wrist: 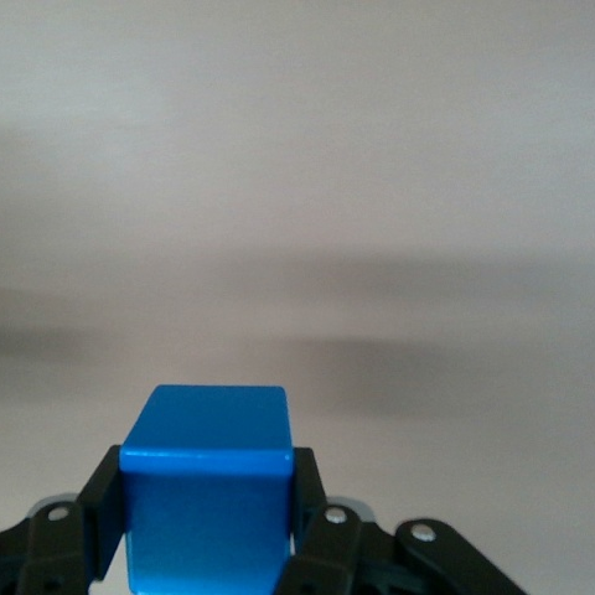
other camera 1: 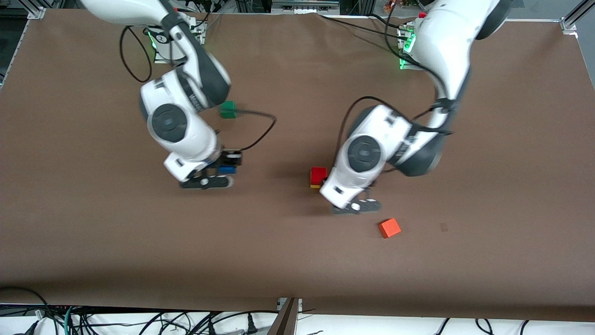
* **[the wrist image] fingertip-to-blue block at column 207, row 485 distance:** 3 centimetres.
